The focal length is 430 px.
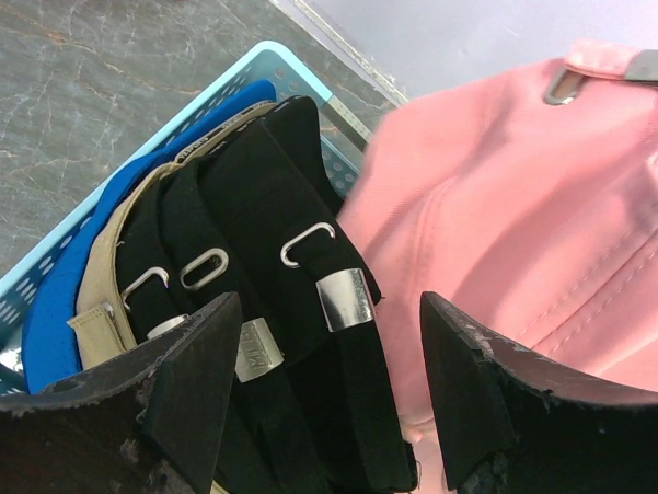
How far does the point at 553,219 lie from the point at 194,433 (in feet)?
0.445

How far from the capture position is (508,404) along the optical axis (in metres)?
0.073

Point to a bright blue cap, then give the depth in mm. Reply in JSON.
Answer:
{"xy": [74, 273], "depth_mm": 184}

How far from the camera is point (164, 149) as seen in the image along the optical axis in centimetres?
23.2

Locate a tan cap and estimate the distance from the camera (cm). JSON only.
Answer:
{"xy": [96, 306], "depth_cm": 17.0}

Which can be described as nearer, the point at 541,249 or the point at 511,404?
the point at 511,404

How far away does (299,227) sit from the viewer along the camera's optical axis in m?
0.184

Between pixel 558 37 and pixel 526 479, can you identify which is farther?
pixel 558 37

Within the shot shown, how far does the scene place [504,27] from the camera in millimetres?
388

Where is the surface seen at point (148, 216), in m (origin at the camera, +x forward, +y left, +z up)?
(0.184, 0.078, 0.013)

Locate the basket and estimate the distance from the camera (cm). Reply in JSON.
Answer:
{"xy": [252, 65], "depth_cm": 31.5}

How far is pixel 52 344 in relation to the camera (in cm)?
18.0

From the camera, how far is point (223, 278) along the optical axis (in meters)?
0.175

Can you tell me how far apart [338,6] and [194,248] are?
360 millimetres

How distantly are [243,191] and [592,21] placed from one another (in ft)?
1.155

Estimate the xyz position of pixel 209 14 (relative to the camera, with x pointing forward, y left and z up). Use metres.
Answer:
(0.395, 0.111, 0.215)

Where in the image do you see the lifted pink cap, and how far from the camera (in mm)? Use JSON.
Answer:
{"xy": [526, 205], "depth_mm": 157}

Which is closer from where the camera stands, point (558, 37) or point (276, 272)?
point (276, 272)

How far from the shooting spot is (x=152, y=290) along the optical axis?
167 mm

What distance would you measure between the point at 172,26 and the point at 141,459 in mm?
392

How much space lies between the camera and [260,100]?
0.302 meters
